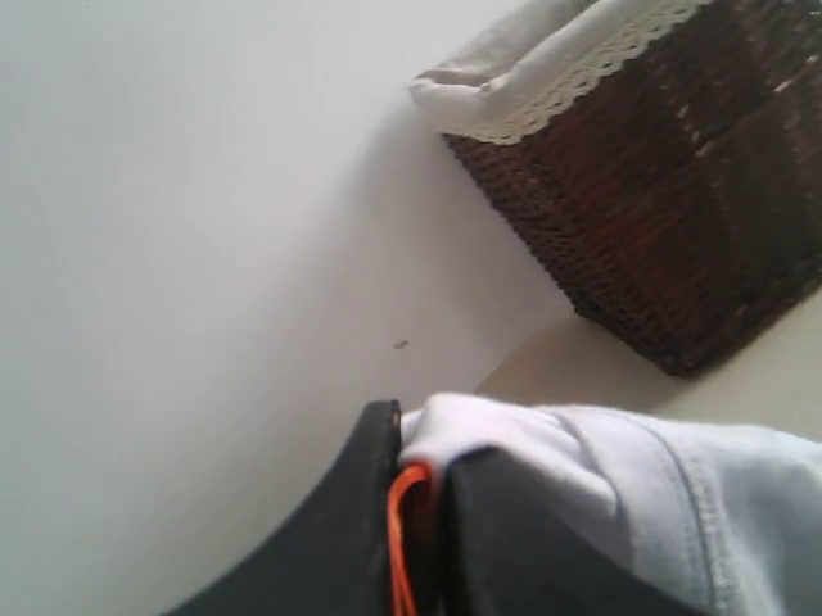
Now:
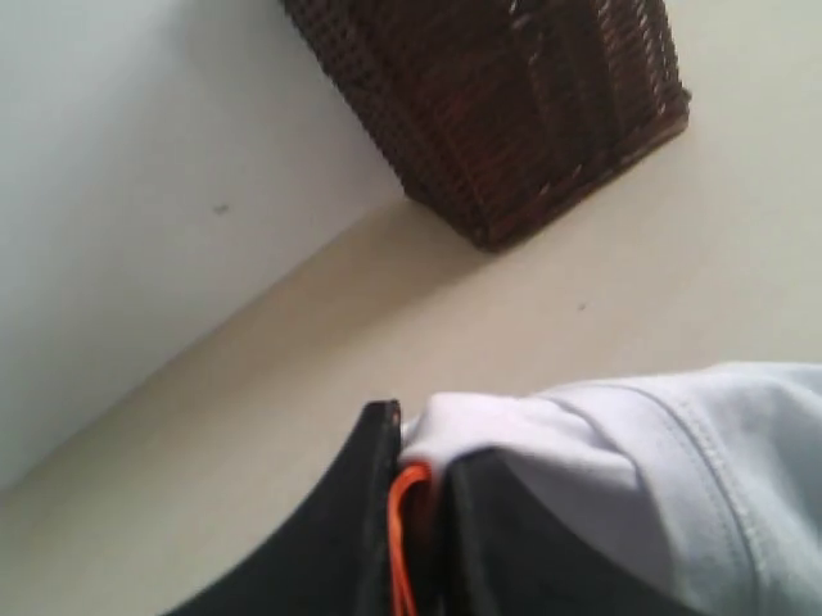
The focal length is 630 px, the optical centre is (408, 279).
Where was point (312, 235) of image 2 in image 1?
[483, 357]
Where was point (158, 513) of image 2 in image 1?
out of view
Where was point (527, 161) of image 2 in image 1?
[719, 282]
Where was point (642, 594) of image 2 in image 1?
on the gripper
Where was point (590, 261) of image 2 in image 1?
[811, 391]
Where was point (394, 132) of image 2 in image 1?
[570, 262]
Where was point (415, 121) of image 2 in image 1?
[598, 256]
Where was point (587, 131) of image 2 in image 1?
[783, 245]
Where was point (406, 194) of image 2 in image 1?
[575, 310]
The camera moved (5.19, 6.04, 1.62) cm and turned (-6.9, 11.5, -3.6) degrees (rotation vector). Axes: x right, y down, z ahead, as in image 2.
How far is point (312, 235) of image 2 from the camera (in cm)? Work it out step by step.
In image 1: (483, 357)
Lens distortion: small
With the camera's turn undone = (483, 357) rotated by (6.9, -11.5, 3.6) degrees = (353, 281)
Parallax in y = 281 - 235 = 46 px
Pixels from centre = 281 - 279 = 2 px
Depth = (focal length * move down - pixels from centre * move ahead) / parallax = (630 * 6.04 - 2 * 1.62) / 46 = (3805.2 - 3.24) / 46 = 3801.96 / 46 = 82.7 cm
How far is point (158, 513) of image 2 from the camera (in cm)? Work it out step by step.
In image 1: out of view, so can't triangulate
Estimated depth: about 57.3 cm
